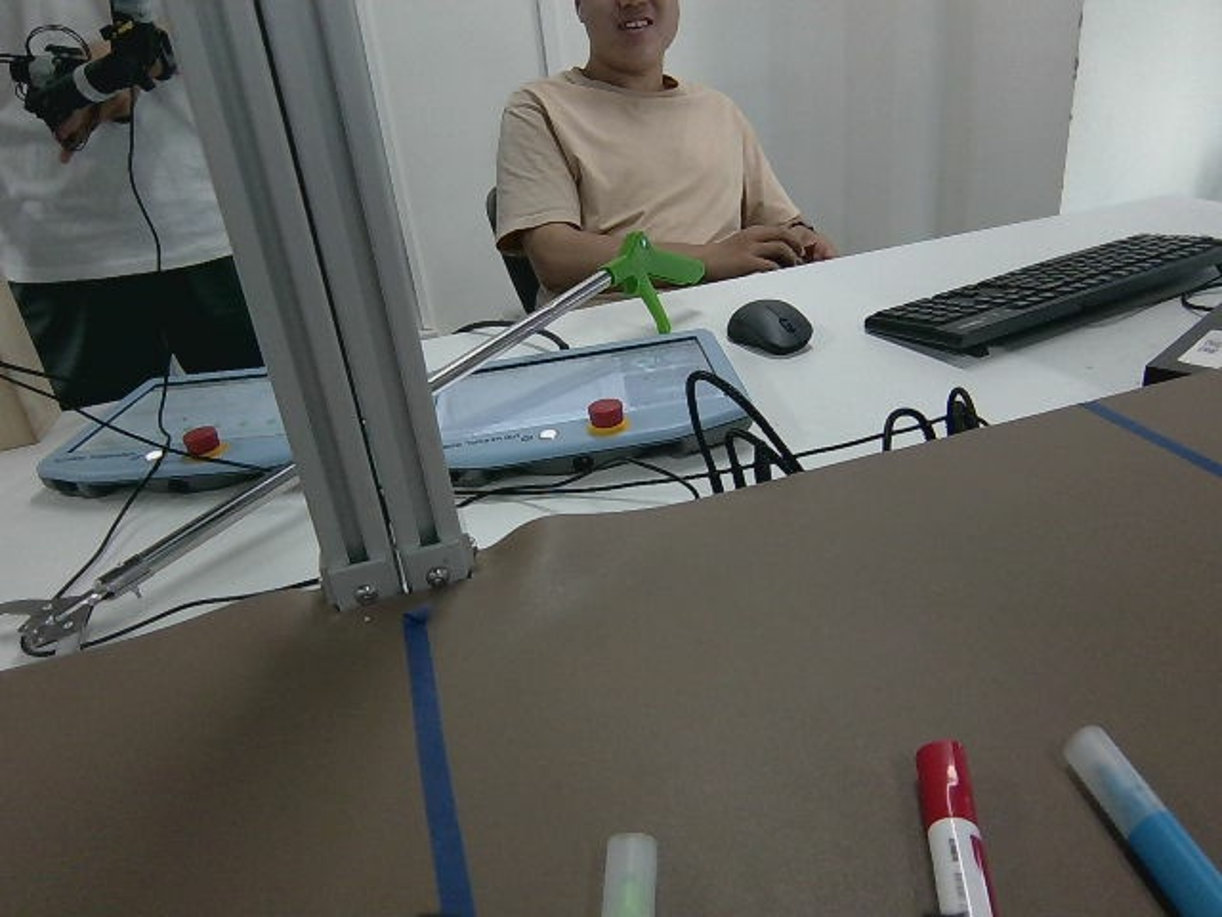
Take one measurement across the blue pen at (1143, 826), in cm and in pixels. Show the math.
Physical size ≈ 1.5 cm
Endpoints: (1126, 839), (1167, 810)
Size in pixels = √((1167 - 1126)² + (839 - 810)²) = 50 px
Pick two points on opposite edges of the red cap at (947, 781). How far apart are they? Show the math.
Physical size ≈ 1.6 cm
Endpoints: (918, 786), (969, 779)
Size in pixels = √((969 - 918)² + (786 - 779)²) = 51 px
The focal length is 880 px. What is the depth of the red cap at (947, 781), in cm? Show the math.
Depth = focal length × physical size / size in pixels = 880 × 1.6 / 51 = 27.6 cm
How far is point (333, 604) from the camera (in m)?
0.408
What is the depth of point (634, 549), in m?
0.436
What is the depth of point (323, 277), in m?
0.347
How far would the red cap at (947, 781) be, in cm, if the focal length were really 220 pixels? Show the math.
Depth = focal length × physical size / size in pixels = 220 × 1.6 / 51 = 6.9 cm
